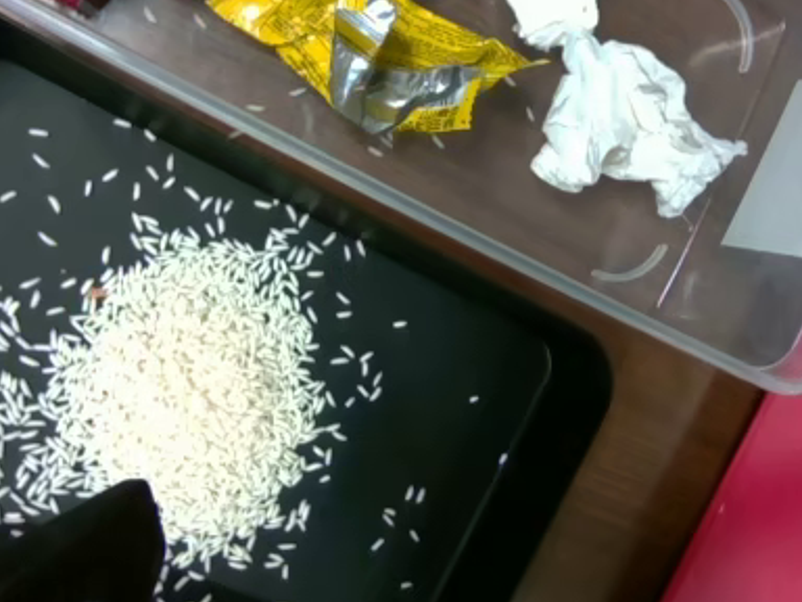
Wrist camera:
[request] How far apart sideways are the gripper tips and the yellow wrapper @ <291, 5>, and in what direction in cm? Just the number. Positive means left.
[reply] 7.4
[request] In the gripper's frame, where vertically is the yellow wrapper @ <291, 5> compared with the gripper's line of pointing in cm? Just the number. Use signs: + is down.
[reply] -5.2
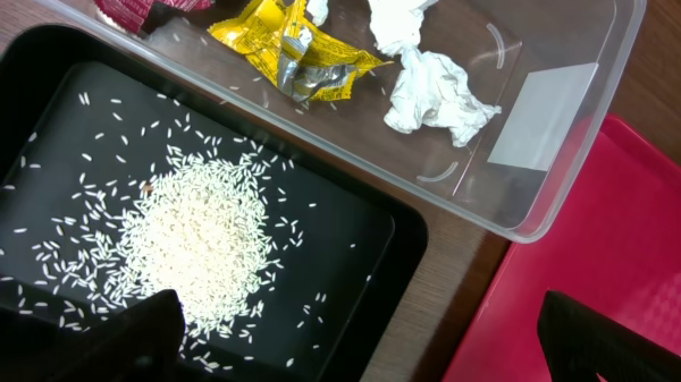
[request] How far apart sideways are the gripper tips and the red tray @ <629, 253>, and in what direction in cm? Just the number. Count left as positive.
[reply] -27.3
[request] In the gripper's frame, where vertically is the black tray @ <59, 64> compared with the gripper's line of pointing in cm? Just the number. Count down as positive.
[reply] -3.8
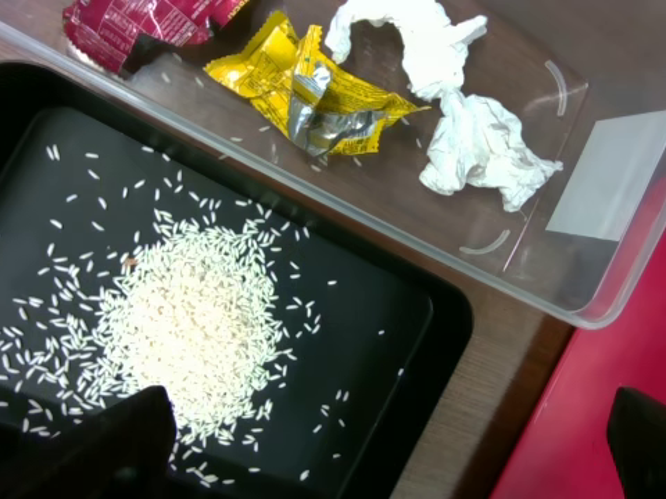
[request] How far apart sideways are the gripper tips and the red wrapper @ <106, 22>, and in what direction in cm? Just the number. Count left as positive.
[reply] 13.9
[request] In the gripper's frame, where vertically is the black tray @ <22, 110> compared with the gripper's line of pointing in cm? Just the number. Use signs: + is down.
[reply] -3.8
